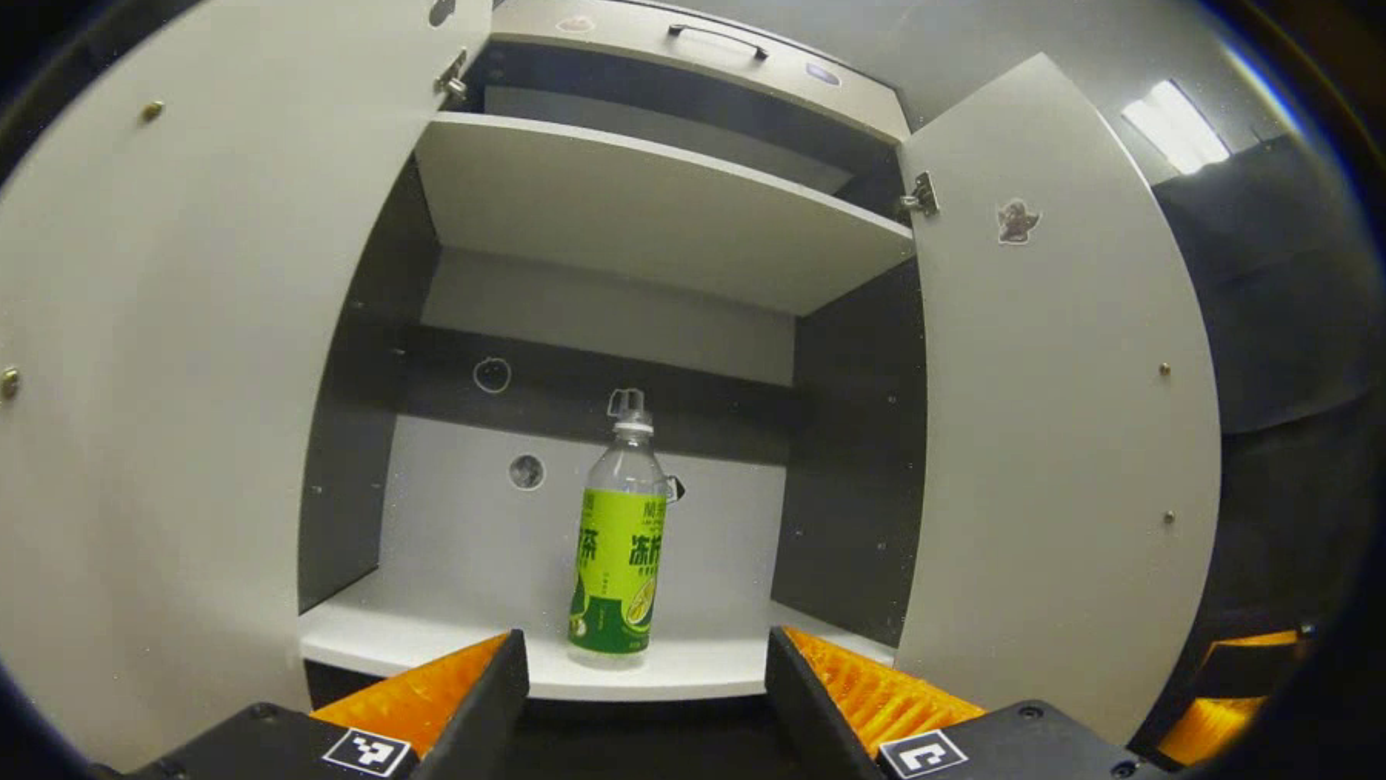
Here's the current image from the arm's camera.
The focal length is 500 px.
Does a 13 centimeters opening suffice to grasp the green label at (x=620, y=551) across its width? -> yes
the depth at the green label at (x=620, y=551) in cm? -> 31.3 centimeters or so.
